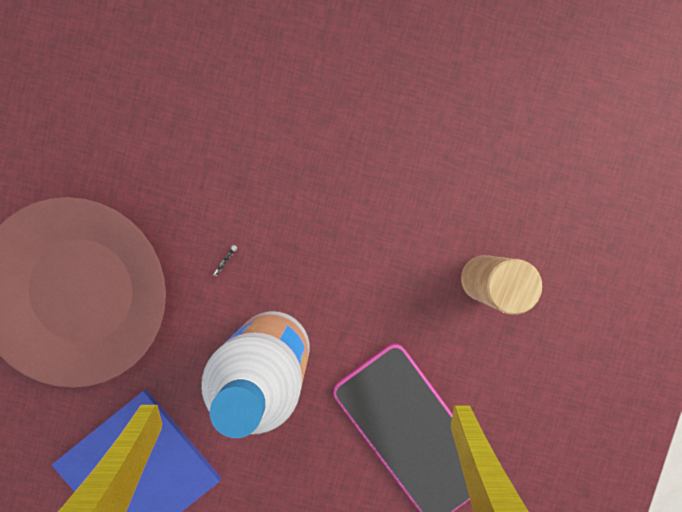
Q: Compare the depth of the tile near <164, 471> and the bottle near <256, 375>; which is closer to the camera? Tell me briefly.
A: The bottle, by the look of it.
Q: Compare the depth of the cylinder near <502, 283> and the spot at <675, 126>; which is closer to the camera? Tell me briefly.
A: The cylinder near <502, 283>, by the look of it.
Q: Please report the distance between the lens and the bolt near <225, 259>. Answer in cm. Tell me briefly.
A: Looks like 37.3 centimetres.
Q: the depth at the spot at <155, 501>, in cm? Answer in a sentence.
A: It's roughly 38.1 centimetres from the lens.
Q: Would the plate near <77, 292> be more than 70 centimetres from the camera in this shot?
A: nope
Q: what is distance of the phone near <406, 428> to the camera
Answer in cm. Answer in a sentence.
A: I'd estimate 37.8 centimetres.
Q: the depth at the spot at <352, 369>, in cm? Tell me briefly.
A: Maybe 38.4 centimetres.
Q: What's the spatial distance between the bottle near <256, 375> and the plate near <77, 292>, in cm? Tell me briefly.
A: Just about 21.7 centimetres.
